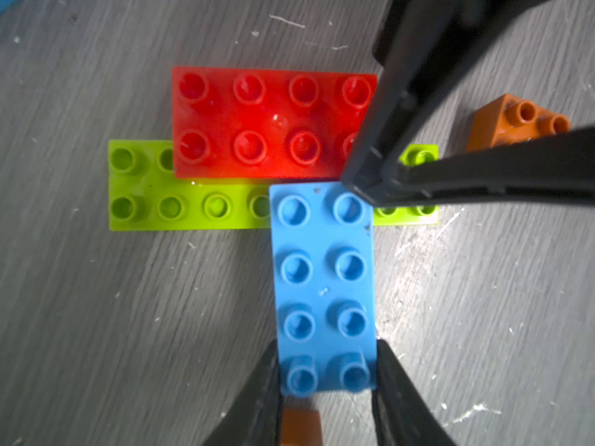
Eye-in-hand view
### If the lime green brick @ (155,202) is pushed straight away from the red lego brick @ (261,123), which way does the lime green brick @ (155,202) slide in the image, left or right?
left

### Imagine wiping the image blank with a sideways stroke beginning at the right border. Does the lime green brick @ (155,202) vanish ahead of the centre point?
no

